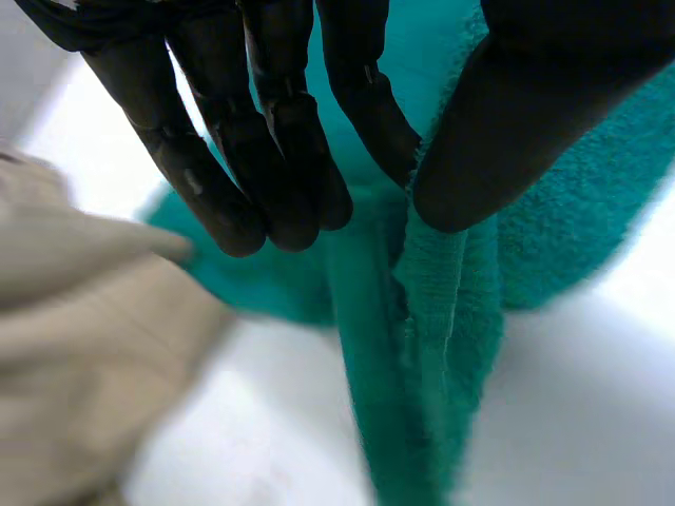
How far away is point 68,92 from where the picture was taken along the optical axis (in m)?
0.502

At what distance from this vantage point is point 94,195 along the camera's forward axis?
1.173 ft

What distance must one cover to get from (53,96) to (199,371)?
0.487 meters

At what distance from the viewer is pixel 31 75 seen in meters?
0.518

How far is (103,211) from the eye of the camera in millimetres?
338

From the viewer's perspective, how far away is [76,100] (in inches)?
18.69

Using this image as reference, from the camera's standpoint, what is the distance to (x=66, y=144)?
1.431ft

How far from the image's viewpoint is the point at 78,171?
39.6 cm

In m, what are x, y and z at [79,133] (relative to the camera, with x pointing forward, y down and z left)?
(0.431, -0.130, 0.272)

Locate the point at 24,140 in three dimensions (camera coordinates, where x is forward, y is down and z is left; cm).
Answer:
(52.2, -14.7, 39.9)

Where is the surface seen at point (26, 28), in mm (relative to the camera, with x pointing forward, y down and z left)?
(500, -277, 379)

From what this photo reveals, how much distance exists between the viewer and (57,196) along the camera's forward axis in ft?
1.184

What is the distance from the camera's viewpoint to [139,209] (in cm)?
31.0
